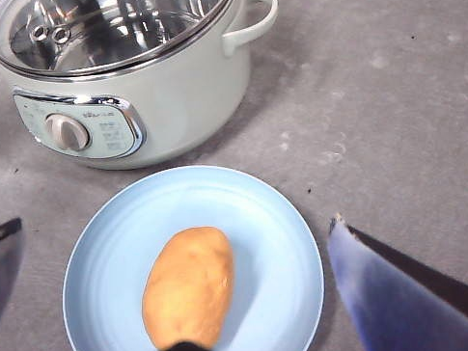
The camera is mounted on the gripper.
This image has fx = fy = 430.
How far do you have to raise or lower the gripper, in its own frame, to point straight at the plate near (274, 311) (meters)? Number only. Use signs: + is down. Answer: 0.161
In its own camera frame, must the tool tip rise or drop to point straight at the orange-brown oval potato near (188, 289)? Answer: down
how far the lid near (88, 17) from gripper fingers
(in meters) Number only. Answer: 0.409
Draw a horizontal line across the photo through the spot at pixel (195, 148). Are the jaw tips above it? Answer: no
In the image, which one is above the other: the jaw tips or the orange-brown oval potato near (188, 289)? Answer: the jaw tips
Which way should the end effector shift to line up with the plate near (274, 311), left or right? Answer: right
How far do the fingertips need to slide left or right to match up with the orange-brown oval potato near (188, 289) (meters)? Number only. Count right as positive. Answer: 0.007
